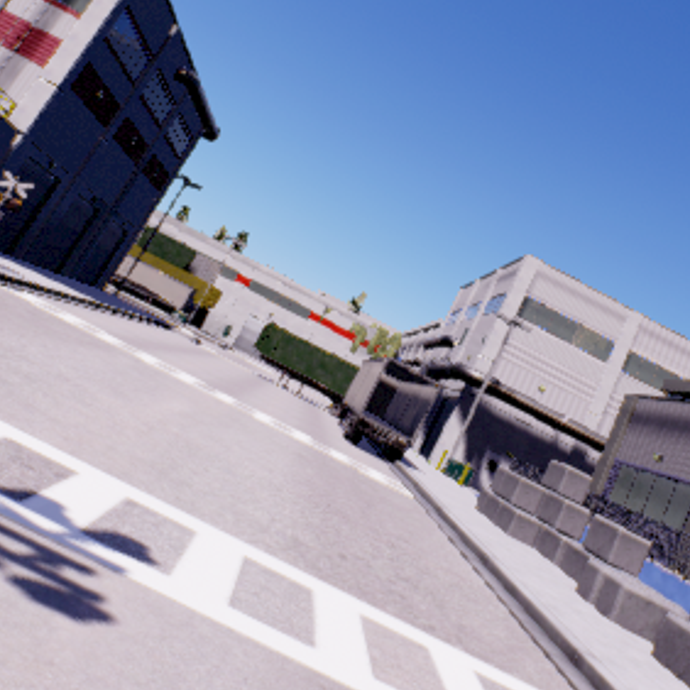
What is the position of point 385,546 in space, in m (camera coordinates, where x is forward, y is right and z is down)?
(14.36, 0.81, 3.28)

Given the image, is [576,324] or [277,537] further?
[576,324]

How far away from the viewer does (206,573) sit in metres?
8.00

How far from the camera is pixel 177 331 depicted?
58556 millimetres

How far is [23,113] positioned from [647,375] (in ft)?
132

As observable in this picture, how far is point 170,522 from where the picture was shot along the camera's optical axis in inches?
358

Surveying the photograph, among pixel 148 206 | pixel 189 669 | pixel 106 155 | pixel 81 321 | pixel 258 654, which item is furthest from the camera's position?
pixel 148 206

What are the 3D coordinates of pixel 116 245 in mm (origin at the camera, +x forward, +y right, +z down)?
(57323, -15689, -7464)

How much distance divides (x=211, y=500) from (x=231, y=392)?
1956cm

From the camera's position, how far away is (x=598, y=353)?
52013 mm

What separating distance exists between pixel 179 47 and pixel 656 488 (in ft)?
117

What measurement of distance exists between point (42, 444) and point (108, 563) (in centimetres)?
309

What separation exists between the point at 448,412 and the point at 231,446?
3998 centimetres

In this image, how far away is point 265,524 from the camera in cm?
1131

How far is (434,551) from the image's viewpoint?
16.7 m

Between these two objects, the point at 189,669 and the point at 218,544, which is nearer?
the point at 189,669

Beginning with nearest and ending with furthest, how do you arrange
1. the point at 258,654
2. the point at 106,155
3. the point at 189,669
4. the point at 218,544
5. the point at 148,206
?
the point at 189,669, the point at 258,654, the point at 218,544, the point at 106,155, the point at 148,206

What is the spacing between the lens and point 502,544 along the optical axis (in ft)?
73.5

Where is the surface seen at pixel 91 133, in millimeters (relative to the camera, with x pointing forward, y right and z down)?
(41276, -12910, -11238)

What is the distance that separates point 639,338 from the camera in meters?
52.0

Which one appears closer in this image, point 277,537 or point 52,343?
point 277,537

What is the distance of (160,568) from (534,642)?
7.27 m

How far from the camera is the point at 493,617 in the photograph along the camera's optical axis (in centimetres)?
1293
